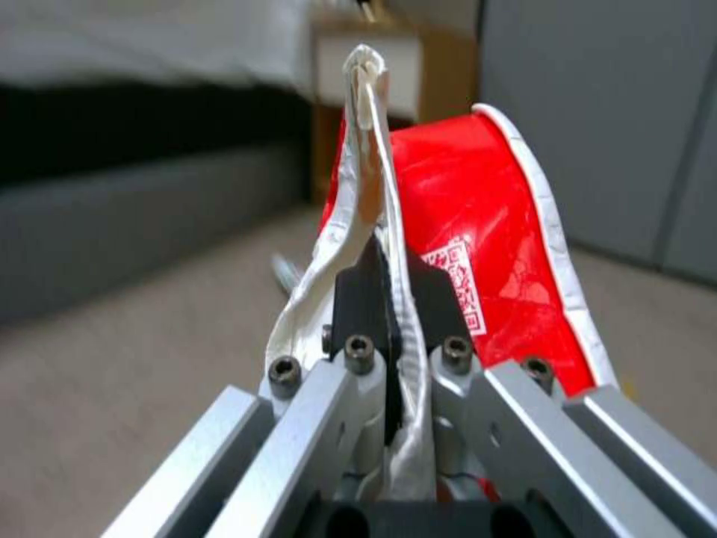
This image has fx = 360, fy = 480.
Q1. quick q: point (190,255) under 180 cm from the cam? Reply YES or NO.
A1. YES

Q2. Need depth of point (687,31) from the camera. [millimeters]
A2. 869 mm

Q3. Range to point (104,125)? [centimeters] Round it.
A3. 71 cm

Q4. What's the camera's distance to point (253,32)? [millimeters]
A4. 895 mm

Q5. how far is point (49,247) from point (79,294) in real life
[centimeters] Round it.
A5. 9 cm

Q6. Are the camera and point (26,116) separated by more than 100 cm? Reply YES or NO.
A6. NO

